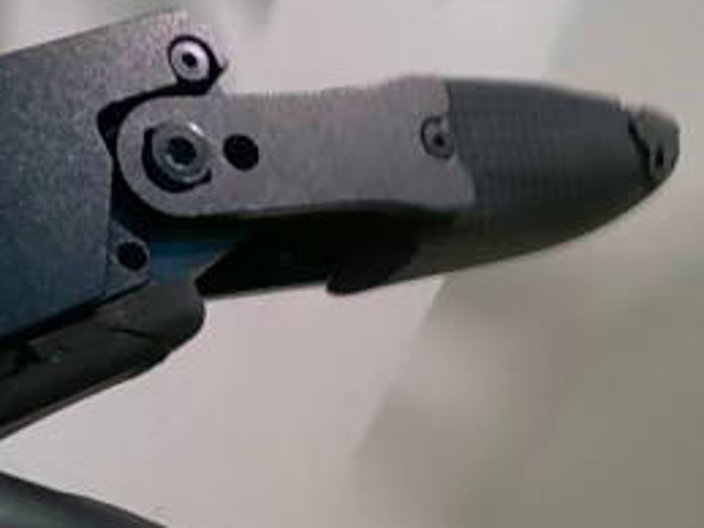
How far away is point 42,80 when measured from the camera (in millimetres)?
85

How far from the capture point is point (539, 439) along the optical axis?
865 mm

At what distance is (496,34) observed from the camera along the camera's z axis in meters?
0.667

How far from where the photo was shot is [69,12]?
13.62 inches

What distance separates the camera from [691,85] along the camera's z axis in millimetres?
995

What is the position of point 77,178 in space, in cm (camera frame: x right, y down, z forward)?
(-2.2, -0.7, 8.5)

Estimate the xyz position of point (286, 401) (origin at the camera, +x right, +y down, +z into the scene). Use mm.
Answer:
(-39, 80, 615)

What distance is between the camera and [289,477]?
660 millimetres

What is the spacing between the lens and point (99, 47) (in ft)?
0.291

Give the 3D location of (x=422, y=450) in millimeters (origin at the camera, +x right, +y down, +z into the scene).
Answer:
(57, 154, 882)

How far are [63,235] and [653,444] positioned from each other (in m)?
0.818

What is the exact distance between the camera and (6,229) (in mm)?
81

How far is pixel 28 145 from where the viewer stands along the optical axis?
0.084 metres
